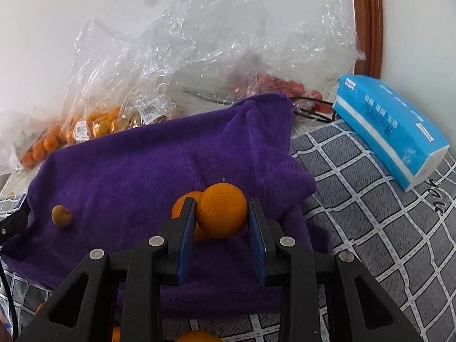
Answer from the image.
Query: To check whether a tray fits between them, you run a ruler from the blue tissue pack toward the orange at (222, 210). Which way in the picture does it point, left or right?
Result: left
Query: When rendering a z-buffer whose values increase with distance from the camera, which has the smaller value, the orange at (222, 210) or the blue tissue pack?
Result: the orange
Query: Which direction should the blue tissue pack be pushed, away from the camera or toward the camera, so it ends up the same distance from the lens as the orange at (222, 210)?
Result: toward the camera
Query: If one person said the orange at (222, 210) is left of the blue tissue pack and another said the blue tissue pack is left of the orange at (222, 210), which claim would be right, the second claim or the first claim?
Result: the first claim
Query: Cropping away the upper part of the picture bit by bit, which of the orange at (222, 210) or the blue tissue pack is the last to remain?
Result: the orange
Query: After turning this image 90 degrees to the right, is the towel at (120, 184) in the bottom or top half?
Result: top
